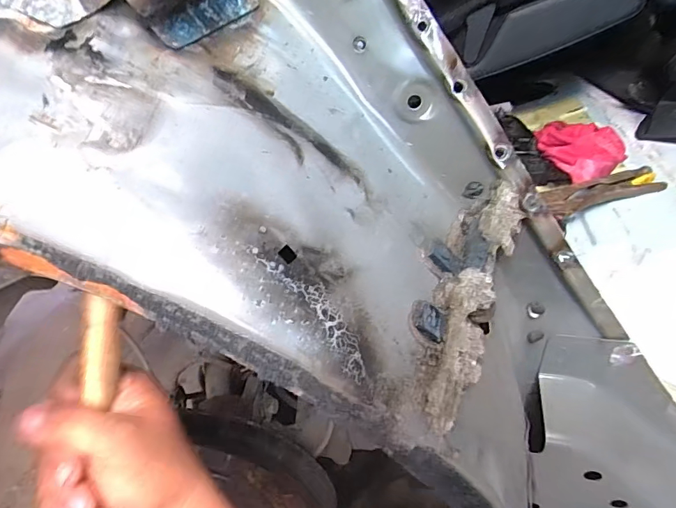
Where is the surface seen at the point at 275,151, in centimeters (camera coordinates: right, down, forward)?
(-3.9, -6.3, 27.4)

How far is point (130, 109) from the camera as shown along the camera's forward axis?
0.823 ft

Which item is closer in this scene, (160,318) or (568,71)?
(160,318)

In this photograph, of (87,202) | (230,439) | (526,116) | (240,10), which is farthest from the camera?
(526,116)

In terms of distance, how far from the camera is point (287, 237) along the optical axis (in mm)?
251

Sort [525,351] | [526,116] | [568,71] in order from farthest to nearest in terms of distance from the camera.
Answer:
[568,71] → [526,116] → [525,351]

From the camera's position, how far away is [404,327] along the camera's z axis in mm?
265

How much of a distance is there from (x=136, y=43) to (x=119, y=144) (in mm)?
70

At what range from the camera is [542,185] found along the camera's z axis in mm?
708

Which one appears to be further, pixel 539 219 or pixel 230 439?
pixel 230 439

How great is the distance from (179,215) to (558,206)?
1.708 ft

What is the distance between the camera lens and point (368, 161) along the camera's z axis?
321mm

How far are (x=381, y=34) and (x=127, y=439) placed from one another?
12.30 inches

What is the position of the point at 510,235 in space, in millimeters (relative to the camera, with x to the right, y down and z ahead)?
(127, -14, 327)

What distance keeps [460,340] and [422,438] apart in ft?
0.201

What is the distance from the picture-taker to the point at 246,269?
23.4cm

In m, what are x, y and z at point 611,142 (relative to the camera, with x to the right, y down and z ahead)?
(0.421, -0.172, 0.684)

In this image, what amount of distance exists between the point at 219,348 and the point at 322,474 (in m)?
0.452

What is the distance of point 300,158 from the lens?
28.1 cm

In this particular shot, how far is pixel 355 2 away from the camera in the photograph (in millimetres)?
305

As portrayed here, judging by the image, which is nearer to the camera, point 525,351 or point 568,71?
point 525,351

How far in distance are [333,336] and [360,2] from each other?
0.741 feet

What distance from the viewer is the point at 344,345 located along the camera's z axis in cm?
23.9
